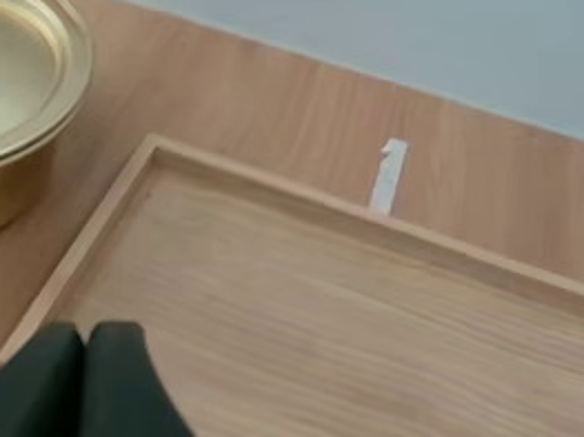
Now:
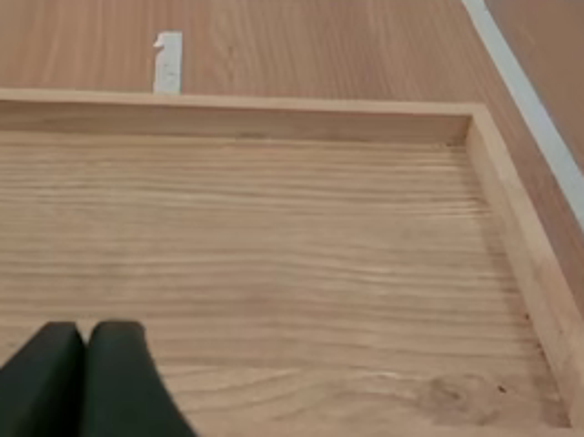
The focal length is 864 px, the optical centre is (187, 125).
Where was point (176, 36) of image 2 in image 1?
[402, 146]
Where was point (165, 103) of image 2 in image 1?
[377, 221]
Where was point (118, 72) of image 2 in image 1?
[348, 166]
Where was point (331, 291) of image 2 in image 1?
[462, 418]
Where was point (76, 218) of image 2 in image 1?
[290, 295]
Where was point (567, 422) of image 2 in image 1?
out of view
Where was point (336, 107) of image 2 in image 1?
[512, 267]
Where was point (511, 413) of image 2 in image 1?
out of view
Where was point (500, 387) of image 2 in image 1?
out of view
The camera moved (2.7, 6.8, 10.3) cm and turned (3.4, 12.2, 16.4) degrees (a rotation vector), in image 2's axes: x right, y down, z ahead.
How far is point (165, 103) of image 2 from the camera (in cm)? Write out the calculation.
Same point in image 1: (377, 221)
Lens distortion: small
Without the rotation = (377, 221) rotated by (-3.4, -12.2, -16.4) degrees = (219, 239)
Shift in y = 239 - 103 = 136 px
Pixels from centre = 239 - 125 = 114 px
Depth = (focal length * move down - pixels from centre * move ahead) / shift = (864 * 6.8 - 114 * 10.3) / 136 = (5875.2 - 1174.2) / 136 = 4701 / 136 = 34.6 cm
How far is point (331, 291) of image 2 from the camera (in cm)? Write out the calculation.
Same point in image 1: (462, 418)
Lens distortion: small
Without the rotation = (462, 418) rotated by (-3.4, -12.2, -16.4) degrees = (350, 397)
Shift in y = 397 - 291 = 106 px
Pixels from centre = 397 - 125 = 272 px
Depth = (focal length * move down - pixels from centre * move ahead) / shift = (864 * 6.8 - 272 * 10.3) / 106 = (5875.2 - 2801.6) / 106 = 3073.6 / 106 = 29.0 cm
